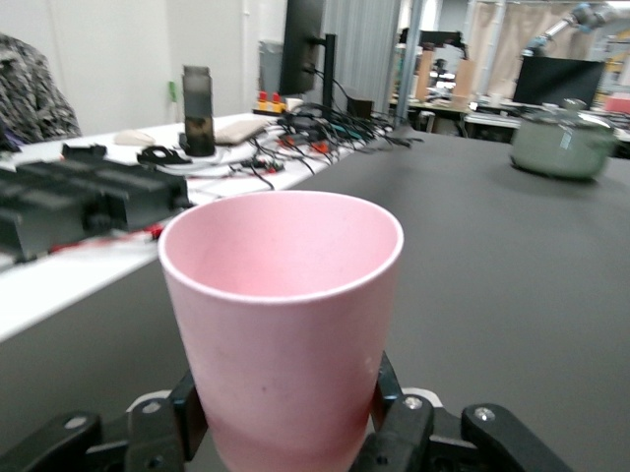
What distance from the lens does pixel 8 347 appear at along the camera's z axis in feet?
1.026

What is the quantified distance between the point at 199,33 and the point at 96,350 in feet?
8.805

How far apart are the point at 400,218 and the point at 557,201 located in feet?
1.395

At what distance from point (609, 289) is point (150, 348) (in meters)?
0.536

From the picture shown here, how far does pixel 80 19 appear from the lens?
2.021 m

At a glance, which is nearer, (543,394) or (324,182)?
(543,394)

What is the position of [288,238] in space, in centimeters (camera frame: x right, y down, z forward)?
(-1.0, -0.1, 13.4)

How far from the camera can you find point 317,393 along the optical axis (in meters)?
0.093

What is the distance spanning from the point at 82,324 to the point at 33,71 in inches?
53.87

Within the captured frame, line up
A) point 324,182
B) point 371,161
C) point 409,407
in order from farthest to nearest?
point 371,161
point 324,182
point 409,407

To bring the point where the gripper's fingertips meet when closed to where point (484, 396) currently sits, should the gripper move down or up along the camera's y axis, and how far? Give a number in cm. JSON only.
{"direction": "down", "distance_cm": 6.2}

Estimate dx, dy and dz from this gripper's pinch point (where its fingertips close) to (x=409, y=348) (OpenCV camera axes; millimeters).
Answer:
(93, 37, 183)

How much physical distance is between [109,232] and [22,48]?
47.85 inches

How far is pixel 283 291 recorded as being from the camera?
13.9 cm

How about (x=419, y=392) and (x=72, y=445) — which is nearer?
(x=72, y=445)

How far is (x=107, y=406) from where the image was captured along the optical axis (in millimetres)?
267

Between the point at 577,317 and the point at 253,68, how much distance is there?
247.3 cm

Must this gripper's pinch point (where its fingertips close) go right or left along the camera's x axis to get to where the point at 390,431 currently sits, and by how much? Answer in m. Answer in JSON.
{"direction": "right", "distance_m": 0.029}

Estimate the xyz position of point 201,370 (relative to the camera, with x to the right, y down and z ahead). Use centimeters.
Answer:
(-3.0, 3.4, 9.8)

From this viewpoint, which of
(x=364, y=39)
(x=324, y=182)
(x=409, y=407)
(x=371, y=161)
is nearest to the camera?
(x=409, y=407)

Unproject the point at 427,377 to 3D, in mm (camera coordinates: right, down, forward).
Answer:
(91, 114, 316)

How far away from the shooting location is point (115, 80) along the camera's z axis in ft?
7.459

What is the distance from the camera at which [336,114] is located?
1297mm

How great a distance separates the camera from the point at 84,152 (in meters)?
0.831

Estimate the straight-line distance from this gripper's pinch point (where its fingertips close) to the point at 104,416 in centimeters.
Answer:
17.7

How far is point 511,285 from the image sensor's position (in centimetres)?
46.7

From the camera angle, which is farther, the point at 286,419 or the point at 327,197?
the point at 327,197
